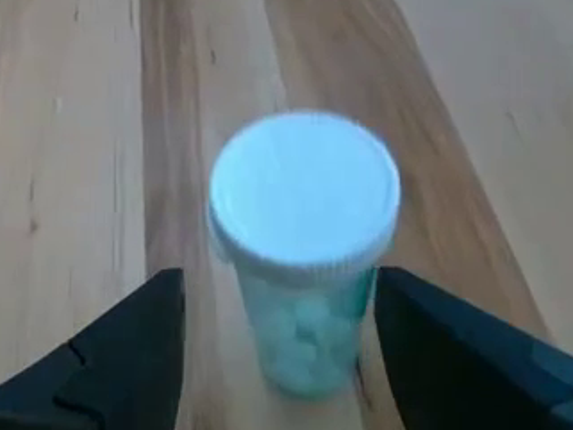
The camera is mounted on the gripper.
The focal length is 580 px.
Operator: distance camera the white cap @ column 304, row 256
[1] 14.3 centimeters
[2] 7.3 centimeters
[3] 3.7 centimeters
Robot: 2
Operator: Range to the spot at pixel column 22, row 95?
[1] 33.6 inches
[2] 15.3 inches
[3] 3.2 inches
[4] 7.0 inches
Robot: 4
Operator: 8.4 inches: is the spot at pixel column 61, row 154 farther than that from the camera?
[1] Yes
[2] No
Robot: 2
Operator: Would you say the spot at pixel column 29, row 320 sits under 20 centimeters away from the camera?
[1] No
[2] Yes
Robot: 2
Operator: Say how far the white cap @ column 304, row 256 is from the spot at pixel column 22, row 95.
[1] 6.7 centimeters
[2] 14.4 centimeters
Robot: 2
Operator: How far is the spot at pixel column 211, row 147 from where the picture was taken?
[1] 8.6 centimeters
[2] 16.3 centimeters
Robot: 2
